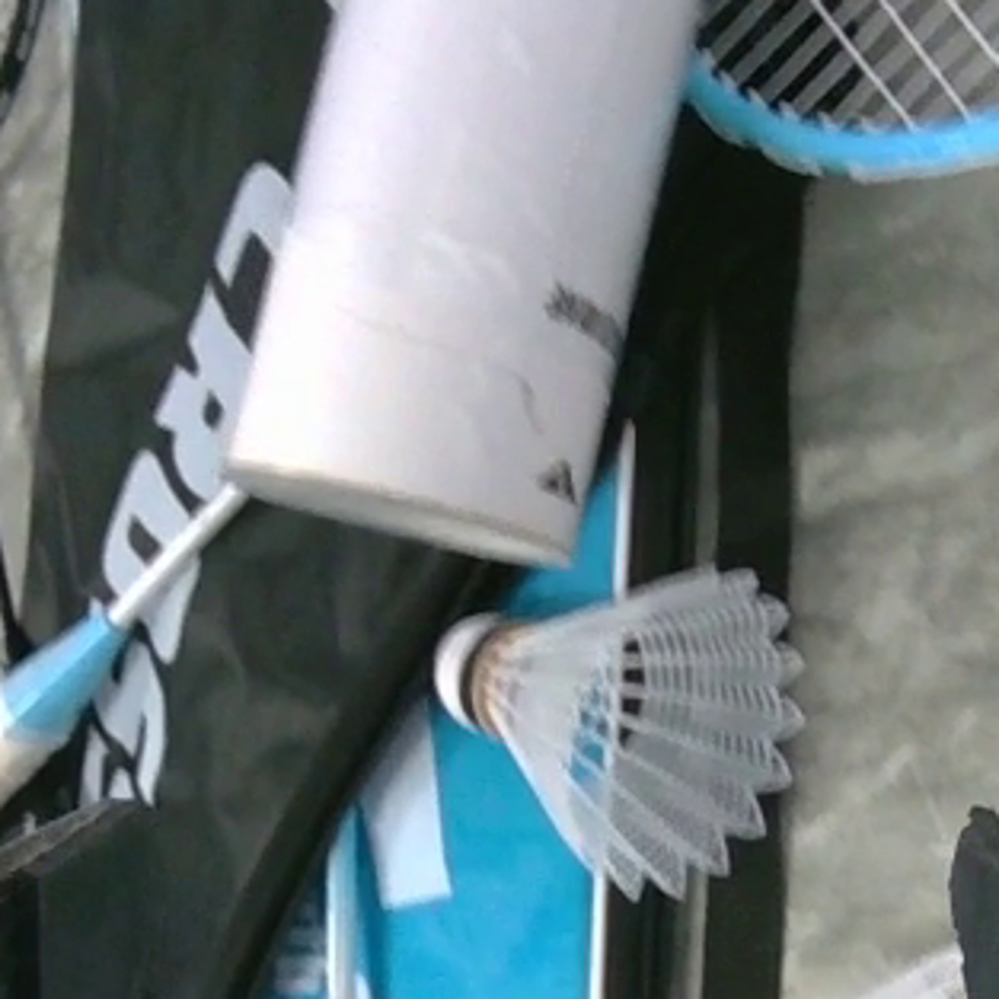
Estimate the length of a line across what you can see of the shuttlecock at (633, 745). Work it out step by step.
Real span: about 5.8 cm
Edge pixels: (603, 603), (663, 887)
Span in pixels = sqrt((663 - 603)^2 + (887 - 603)^2) = 290 px
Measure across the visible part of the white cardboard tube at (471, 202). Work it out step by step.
Real span: about 6.1 cm
Edge pixels: (300, 162), (642, 242)
Span in pixels = sqrt((642 - 300)^2 + (242 - 162)^2) = 351 px
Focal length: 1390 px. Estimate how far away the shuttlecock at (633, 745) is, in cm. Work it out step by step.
Distance from the camera = focal length * real span / span in pixels = 1390 * 5.8 / 290 = 27.8 cm
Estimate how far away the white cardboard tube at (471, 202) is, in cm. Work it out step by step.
Distance from the camera = focal length * real span / span in pixels = 1390 * 6.1 / 351 = 24.2 cm
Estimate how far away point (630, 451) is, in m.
0.31
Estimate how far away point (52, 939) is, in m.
0.12
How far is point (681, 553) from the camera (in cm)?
31.0
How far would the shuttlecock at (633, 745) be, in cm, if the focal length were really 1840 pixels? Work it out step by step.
Distance from the camera = focal length * real span / span in pixels = 1840 * 5.8 / 290 = 36.8 cm
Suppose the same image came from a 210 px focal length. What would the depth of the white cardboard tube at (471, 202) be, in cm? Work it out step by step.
Distance from the camera = focal length * real span / span in pixels = 210 * 6.1 / 351 = 3.6 cm
